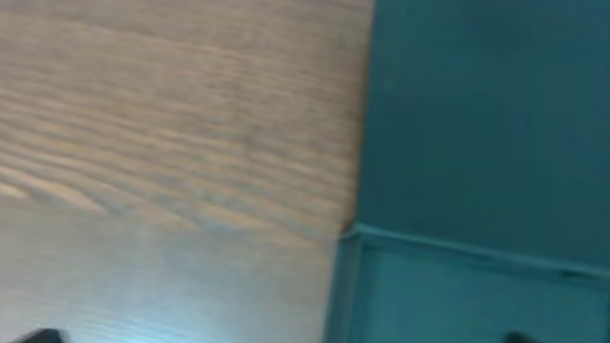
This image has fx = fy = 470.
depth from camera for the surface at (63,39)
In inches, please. ~14.4 inches
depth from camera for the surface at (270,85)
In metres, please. ~0.364 metres
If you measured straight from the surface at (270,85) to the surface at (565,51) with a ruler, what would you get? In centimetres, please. ~22.8 centimetres
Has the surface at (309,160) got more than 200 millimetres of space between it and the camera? Yes
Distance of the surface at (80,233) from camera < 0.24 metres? No
